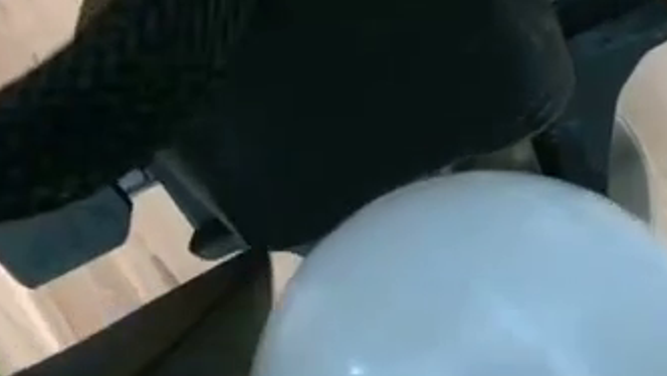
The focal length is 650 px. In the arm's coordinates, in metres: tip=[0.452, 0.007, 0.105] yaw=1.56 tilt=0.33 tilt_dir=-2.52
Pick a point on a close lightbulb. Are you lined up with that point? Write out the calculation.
Close lightbulb: at (497, 348)
Going straight down, the gripper lands at: (463, 271)
Error right in the image ~ 0.007 m
Error up in the image ~ 0.002 m
Image right, in the arm's axes = (cos(yaw), sin(yaw)) = (cos(1.56), sin(1.56)) = (0.011, 1.000)
Image up, in the arm's axes = (-sin(yaw), cos(yaw)) = (-1.000, 0.011)
Move = error right * image right + error up * image up = 0.007 * (0.011, 1.000) + 0.002 * (-1.000, 0.011) = (-0.002, 0.007) m
New position = tip + move = (0.452, 0.007) + (-0.002, 0.007) = (0.450, 0.014) m
Length of the move = sqrt((-0.002)**2 + 0.007**2) = 0.007 m
Lined up (within 0.02 m)? 0.007 < 0.02, so yes
